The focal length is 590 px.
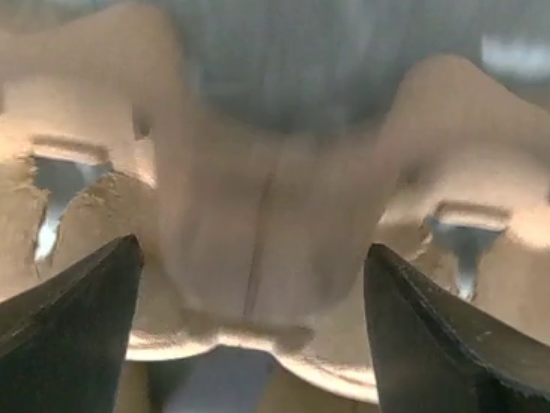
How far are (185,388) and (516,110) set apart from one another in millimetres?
153

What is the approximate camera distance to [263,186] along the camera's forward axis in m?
0.15

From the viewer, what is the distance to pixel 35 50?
0.12m

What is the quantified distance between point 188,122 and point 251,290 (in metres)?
0.04

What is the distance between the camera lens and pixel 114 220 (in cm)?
14.6

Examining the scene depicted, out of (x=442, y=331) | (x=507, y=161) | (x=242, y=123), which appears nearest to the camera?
(x=442, y=331)

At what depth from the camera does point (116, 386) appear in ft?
0.44

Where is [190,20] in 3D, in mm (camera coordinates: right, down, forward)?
(-19, -42, 130)

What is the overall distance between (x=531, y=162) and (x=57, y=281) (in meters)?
0.10

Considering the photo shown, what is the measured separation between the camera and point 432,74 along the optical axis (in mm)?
128

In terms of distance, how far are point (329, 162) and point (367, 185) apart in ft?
0.04

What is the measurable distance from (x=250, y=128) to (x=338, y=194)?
0.03 meters

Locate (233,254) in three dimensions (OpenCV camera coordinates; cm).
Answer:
(-1.0, 1.2, 14.9)

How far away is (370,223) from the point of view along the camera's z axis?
142 mm

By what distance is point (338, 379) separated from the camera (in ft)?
0.50

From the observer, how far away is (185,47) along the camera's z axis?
13.5cm

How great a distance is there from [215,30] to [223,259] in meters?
0.06

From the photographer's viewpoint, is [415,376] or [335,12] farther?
[335,12]

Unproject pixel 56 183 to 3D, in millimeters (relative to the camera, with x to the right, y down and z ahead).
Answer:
(-60, -6, 160)

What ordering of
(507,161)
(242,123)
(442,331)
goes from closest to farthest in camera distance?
1. (442,331)
2. (507,161)
3. (242,123)

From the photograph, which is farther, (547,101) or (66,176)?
(66,176)

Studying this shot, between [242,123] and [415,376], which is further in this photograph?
[242,123]

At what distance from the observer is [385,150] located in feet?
0.44
